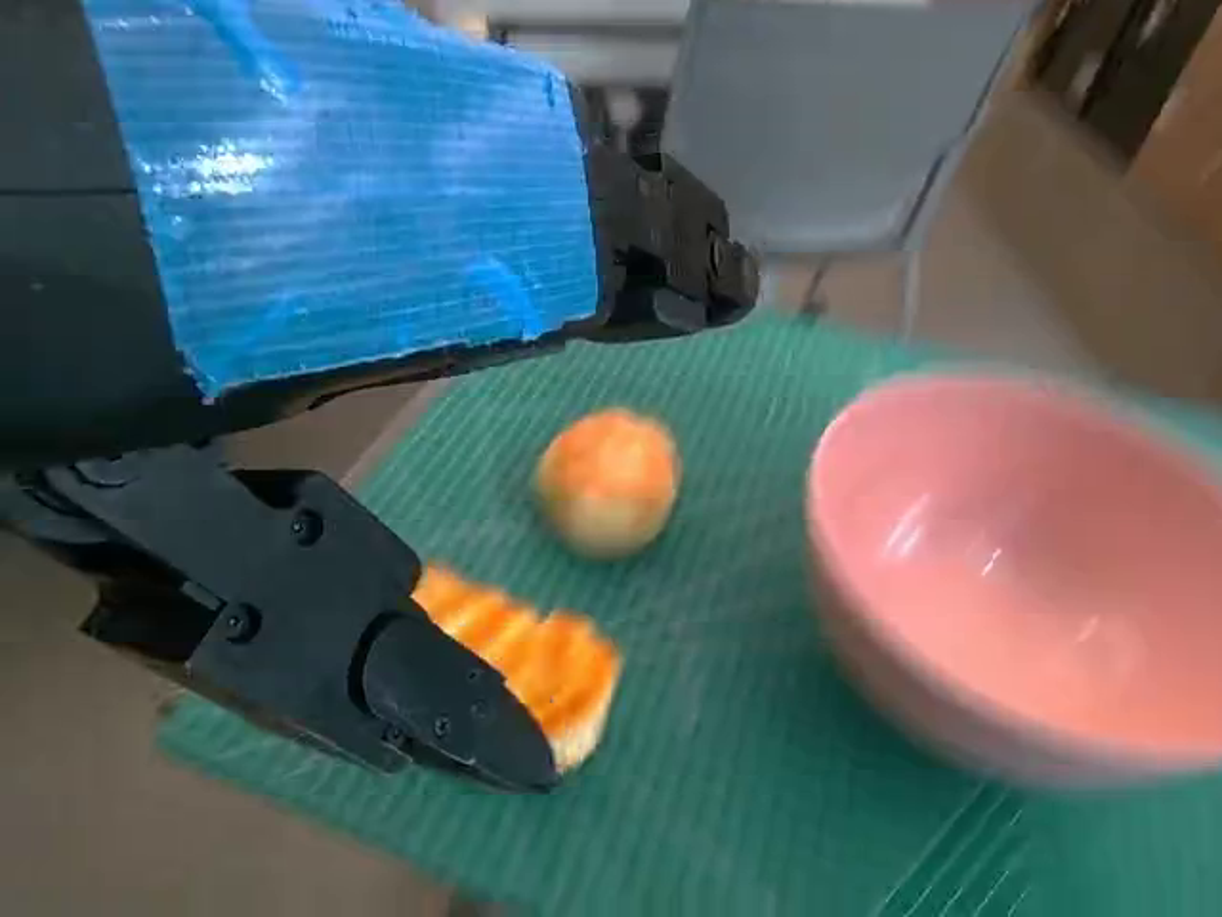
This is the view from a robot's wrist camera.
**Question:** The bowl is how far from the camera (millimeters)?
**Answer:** 386

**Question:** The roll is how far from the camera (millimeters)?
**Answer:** 373

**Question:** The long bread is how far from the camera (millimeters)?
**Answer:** 303

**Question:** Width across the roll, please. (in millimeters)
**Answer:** 77

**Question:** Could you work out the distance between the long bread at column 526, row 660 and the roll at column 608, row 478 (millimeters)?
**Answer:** 106

